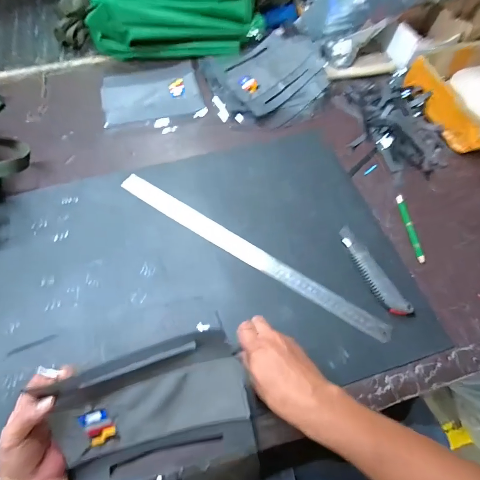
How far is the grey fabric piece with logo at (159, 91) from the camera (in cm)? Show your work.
Edges: (101, 102), (198, 86)
Physical span ≈ 23.4 cm
Span in pixels = √((198 − 101)² + (102 − 86)²) = 98 px
Focal length ≈ 310 px
Depth = focal length × physical span ÷ span in pixels = 310 × 23.4 ÷ 98 = 74.0 cm
